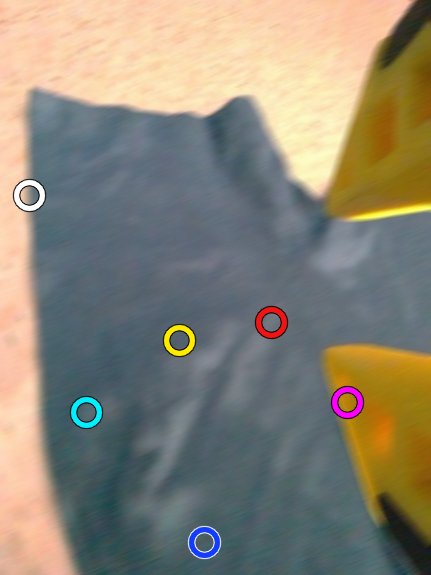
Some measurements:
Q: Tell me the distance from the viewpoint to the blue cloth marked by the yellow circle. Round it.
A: 18 cm.
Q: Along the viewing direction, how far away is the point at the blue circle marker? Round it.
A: 15 cm.
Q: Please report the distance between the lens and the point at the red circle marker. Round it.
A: 20 cm.
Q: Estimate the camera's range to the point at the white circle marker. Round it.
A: 18 cm.
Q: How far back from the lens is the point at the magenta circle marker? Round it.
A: 8 cm.
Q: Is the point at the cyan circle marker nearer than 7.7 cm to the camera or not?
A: No.
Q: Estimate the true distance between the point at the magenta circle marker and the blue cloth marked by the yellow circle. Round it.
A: 11 cm.
